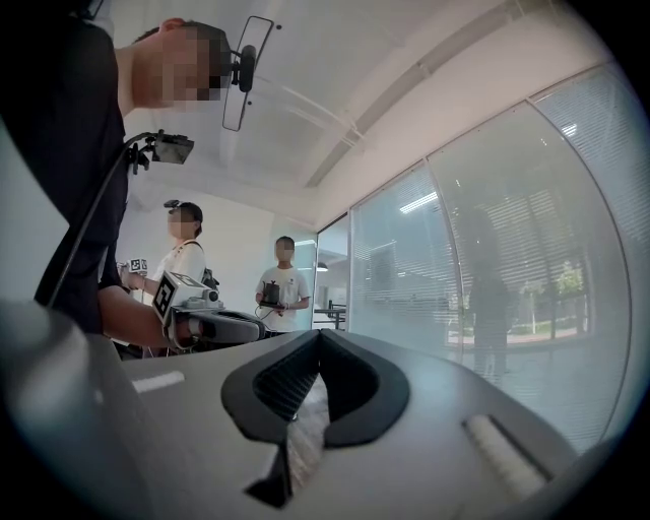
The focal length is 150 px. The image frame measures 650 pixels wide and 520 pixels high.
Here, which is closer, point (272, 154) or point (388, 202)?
point (388, 202)

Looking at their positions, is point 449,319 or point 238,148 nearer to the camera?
point 449,319

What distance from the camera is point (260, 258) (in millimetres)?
2131

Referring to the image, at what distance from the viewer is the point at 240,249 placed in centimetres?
202.7

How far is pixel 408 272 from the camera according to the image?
110.3 centimetres

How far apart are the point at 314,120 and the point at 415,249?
83.19 inches

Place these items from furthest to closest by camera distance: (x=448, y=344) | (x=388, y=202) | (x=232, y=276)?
(x=232, y=276) > (x=388, y=202) > (x=448, y=344)

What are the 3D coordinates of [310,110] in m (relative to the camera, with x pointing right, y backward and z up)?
(-0.161, -1.622, 1.929)

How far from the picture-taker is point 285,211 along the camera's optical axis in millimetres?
2549

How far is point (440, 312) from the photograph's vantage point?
2.692 ft

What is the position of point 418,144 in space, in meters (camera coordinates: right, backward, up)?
(0.918, -1.137, 1.033)

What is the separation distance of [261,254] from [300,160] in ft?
5.621

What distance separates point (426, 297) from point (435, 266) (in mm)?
222

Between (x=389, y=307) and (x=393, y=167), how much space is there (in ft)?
4.509

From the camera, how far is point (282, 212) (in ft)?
8.264

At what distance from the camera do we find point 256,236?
7.146ft

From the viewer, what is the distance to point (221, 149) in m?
1.917

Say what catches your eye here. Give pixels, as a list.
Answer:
- blinds (508, 253)
